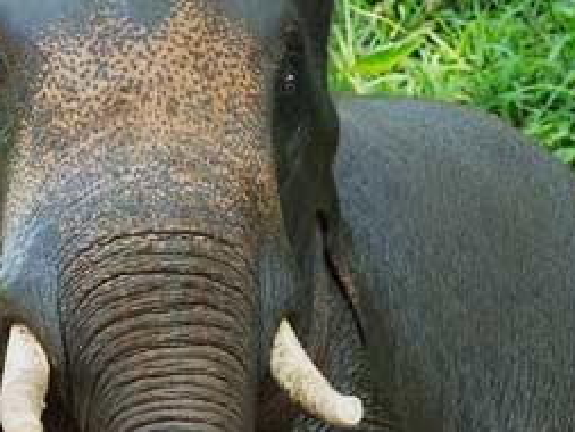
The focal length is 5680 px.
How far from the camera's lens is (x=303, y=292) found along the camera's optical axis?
7.91 meters

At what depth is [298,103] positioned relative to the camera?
319 inches

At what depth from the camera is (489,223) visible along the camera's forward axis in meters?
11.5

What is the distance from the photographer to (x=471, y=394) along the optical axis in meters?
10.9

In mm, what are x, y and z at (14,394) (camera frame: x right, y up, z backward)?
(-355, -233, -7390)

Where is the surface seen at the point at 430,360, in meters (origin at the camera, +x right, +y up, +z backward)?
(0.27, -0.27, -10.68)

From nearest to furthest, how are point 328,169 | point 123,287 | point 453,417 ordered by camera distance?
1. point 123,287
2. point 328,169
3. point 453,417

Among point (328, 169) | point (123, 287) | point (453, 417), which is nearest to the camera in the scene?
point (123, 287)

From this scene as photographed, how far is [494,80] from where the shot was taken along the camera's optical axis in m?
16.4

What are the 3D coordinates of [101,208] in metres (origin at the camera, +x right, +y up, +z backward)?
(-0.24, 0.01, -7.30)

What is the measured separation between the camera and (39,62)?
7691mm

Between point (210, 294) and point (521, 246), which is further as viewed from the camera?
point (521, 246)

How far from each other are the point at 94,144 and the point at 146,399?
43cm

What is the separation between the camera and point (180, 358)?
7197 mm

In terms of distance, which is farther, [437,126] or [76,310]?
[437,126]

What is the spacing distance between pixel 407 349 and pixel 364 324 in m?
1.20

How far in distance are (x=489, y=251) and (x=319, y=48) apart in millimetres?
2711

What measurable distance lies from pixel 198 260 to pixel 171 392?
0.58ft

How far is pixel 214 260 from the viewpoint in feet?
23.8

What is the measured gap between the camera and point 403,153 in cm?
1134

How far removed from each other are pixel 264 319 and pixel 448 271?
12.0ft

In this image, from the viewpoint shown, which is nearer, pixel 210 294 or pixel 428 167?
pixel 210 294

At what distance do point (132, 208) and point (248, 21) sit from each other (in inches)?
25.0
